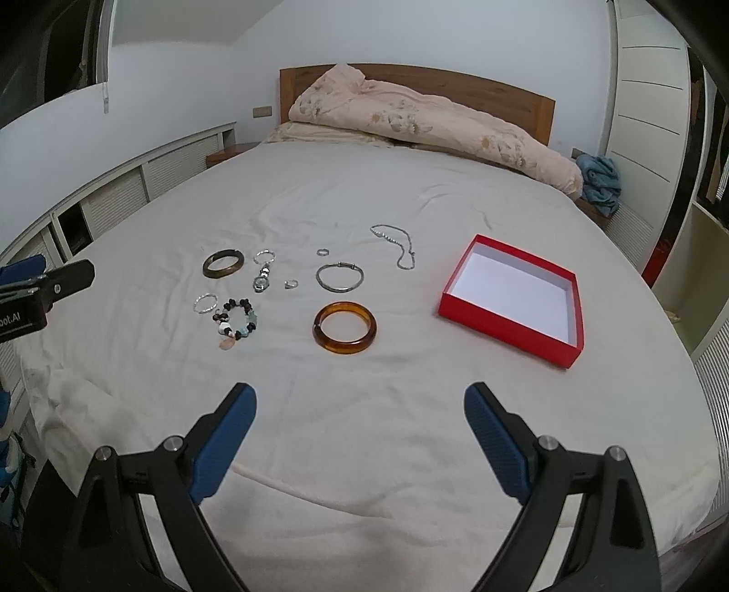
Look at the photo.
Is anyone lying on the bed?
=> No, nobody is
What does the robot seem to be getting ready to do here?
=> Put the jewellery in a box
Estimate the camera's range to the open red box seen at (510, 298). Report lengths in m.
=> Approx. 0.374 meters.
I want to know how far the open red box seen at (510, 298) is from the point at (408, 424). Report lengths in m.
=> Approx. 0.253 meters.
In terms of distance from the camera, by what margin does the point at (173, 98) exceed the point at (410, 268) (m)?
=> Approx. 0.581 meters.
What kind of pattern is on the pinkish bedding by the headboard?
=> A floral pattern
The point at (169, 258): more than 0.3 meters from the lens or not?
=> Yes.
